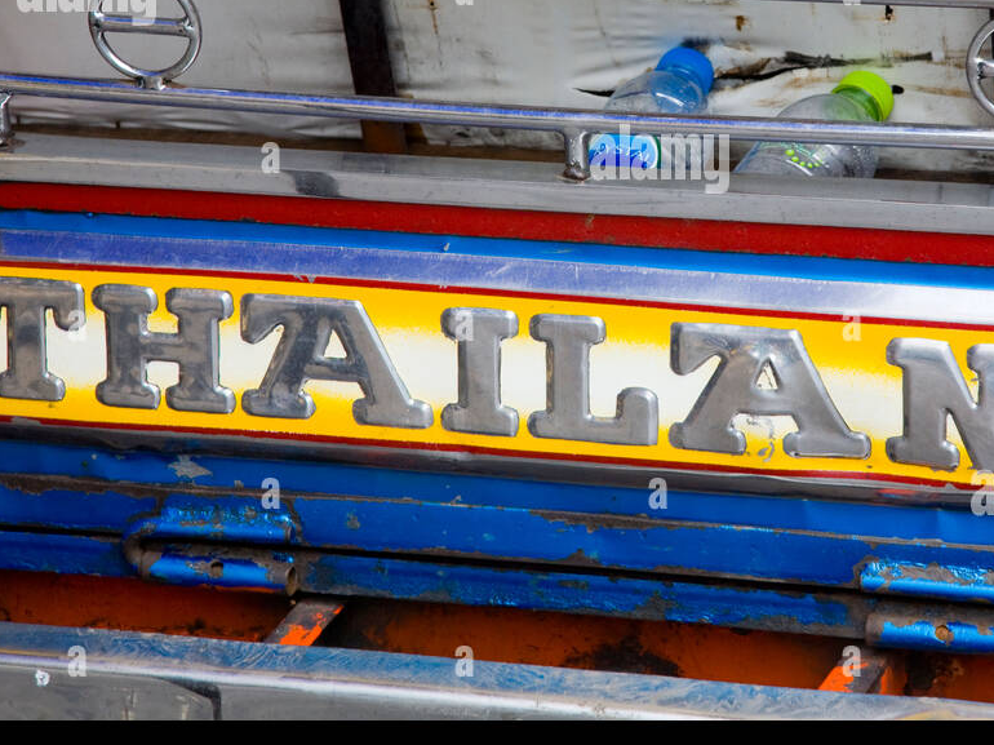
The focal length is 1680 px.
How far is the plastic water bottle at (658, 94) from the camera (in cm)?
248.4
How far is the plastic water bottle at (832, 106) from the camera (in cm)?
247.7
